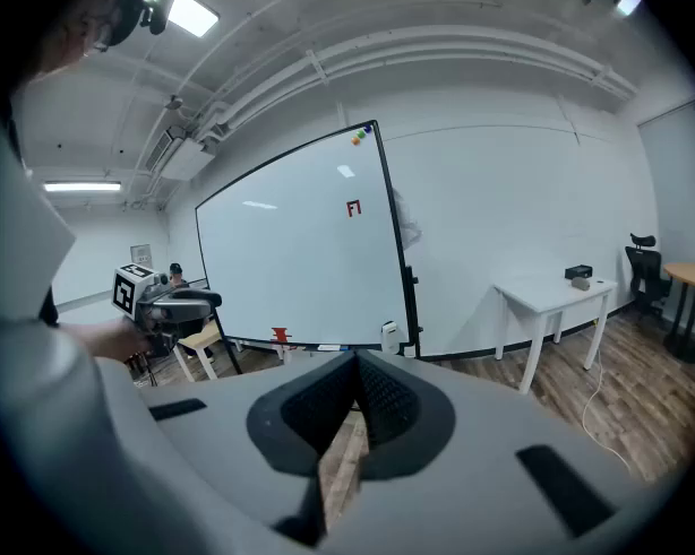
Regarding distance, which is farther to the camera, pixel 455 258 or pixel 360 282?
pixel 455 258

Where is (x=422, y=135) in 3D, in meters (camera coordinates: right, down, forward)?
(0.659, -1.258, 1.148)

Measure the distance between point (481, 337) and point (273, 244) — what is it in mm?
1906

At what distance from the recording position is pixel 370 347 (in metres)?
0.694

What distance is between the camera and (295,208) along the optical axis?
68.0cm

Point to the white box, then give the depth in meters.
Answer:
(387,334), 0.607 meters

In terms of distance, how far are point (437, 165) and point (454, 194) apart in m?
0.295

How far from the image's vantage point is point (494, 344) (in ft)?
4.349

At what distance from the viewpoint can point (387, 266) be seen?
619 mm

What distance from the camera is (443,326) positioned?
57.07 inches

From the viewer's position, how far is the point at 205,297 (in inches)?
10.46

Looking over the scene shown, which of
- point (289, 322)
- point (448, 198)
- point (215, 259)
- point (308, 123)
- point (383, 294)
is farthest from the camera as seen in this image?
point (308, 123)

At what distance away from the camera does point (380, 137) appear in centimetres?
52.0

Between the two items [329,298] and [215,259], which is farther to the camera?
[215,259]

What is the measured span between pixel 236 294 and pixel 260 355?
6.375 ft

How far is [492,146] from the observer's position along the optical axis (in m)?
0.969

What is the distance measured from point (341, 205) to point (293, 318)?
1.846 ft

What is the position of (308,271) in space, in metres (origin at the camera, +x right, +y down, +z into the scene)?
(-0.168, -0.024, 0.723)
